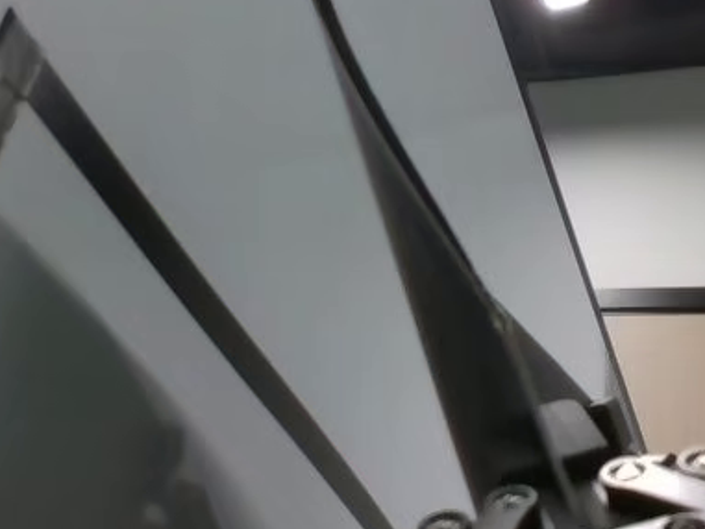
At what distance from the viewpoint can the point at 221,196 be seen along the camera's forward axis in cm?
36.1

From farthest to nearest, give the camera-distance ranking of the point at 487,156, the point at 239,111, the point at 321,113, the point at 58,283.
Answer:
the point at 487,156, the point at 321,113, the point at 239,111, the point at 58,283

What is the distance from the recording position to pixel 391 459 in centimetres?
49.0

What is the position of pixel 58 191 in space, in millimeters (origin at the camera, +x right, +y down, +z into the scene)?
(-75, -19, 278)

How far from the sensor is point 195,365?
0.335 m

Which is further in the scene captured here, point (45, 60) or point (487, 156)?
point (487, 156)

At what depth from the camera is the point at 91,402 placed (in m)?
0.283

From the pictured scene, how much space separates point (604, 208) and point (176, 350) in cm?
208.9

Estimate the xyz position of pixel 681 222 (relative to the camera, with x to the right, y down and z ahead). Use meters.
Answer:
(0.648, -0.083, 2.259)

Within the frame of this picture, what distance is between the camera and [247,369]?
0.367 meters

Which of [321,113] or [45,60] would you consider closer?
[45,60]

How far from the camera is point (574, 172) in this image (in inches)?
95.19

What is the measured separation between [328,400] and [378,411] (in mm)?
55

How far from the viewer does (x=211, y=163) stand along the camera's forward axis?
0.357 m

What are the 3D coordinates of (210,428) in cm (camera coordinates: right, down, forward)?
(-4.4, 5.0, 34.0)

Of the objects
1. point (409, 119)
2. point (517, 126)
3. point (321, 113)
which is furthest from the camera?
point (517, 126)

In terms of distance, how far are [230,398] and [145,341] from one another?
2.09 inches

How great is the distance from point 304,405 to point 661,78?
227.4 cm

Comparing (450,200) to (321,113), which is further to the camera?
(450,200)

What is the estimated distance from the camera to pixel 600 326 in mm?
1121

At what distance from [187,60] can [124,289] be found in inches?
3.36

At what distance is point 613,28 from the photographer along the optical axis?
256.7cm

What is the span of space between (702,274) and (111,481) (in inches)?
79.36
